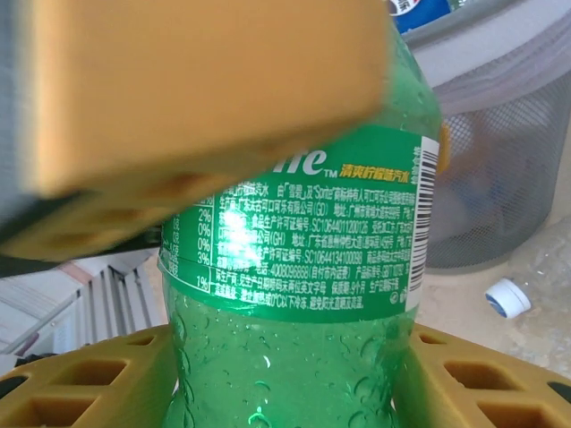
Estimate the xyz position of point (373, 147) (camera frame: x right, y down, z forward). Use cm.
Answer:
(1.4, -1.1, 5.6)

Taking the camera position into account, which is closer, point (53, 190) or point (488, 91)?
point (53, 190)

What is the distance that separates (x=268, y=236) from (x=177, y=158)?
0.96 inches

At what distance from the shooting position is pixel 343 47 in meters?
0.036

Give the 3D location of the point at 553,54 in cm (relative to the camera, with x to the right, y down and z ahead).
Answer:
(15.3, -9.1, 20.0)

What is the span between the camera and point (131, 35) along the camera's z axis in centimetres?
3.1

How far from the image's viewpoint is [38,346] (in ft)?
2.140

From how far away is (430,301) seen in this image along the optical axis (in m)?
0.377

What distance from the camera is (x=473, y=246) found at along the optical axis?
13.22 inches

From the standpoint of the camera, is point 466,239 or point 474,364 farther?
point 466,239

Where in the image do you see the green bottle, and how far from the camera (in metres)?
(294,269), 0.056 metres

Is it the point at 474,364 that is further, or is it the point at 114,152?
the point at 474,364

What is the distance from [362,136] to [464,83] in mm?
179

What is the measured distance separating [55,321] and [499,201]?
2.522 ft

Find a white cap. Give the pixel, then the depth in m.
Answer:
[508, 297], 0.304 m

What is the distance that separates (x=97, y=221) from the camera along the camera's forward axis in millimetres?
46

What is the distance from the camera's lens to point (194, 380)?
2.58 inches

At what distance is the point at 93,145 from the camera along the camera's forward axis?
0.101 feet

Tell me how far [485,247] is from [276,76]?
362 mm

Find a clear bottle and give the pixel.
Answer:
[547, 266]
